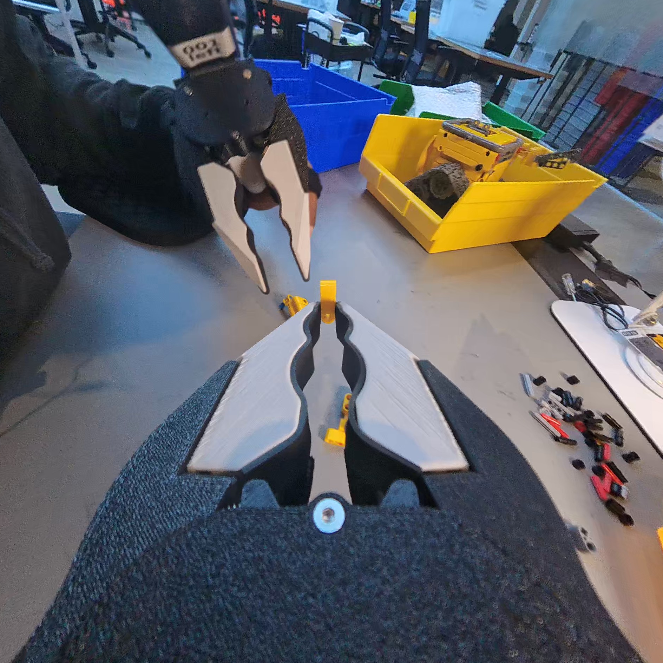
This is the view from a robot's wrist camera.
What distance separates the white board located at (597, 345) from the camera? (in mm)
Answer: about 324 millimeters
Could you check if pixel (459, 91) is closer to the camera than 990 millimeters?
Answer: yes
how far away is pixel (387, 6) from the camera in this shot
(in mm)
Answer: about 3153 millimeters
How far does pixel (343, 225) lie from the point of view of this shot? (in mm)
Answer: about 401 millimeters
the depth at the dark sleeve located at (104, 141)? (in mm)
Answer: about 290 millimeters
What's the distance between the white board located at (597, 345) and the yellow tracked vehicle model located at (465, 152)? (in mm)
Answer: about 292 millimeters
Between pixel (85, 149) and the yellow tracked vehicle model located at (465, 152), which is further from where the shot was taken?
Answer: the yellow tracked vehicle model located at (465, 152)
